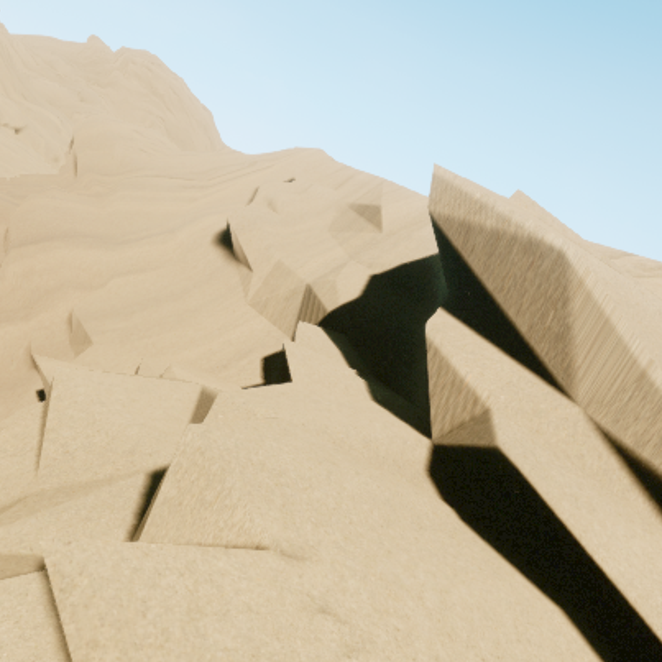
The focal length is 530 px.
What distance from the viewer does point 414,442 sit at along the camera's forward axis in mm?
1850

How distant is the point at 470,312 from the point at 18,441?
180 cm

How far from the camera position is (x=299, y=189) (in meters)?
6.57

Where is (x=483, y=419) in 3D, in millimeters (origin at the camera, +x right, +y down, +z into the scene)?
(479, 286, 1726)

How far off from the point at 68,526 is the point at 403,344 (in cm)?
215

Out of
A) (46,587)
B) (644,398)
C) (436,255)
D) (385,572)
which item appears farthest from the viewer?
(436,255)

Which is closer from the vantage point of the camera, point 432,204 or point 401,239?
point 432,204

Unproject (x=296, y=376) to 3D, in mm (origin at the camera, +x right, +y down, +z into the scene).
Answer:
(-154, 199, 2231)

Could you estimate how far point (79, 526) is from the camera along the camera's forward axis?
51.1 inches

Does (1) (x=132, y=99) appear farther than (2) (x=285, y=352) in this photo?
Yes

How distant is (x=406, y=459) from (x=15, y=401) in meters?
4.39

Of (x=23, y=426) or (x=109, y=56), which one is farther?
(x=109, y=56)

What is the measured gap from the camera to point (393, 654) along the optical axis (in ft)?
3.10

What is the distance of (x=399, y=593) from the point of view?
112 centimetres

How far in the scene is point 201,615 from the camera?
78cm

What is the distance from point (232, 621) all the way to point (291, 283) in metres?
3.76

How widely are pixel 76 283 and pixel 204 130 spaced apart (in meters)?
62.0

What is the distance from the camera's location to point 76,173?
9.45m

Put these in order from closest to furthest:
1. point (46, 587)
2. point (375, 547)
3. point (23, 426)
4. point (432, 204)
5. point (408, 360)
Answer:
point (46, 587)
point (375, 547)
point (23, 426)
point (432, 204)
point (408, 360)

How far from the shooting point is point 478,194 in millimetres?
2165

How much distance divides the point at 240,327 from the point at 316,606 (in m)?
3.71

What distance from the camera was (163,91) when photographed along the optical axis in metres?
57.3

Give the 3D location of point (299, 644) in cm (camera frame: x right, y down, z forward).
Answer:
(-5, 51, 84)
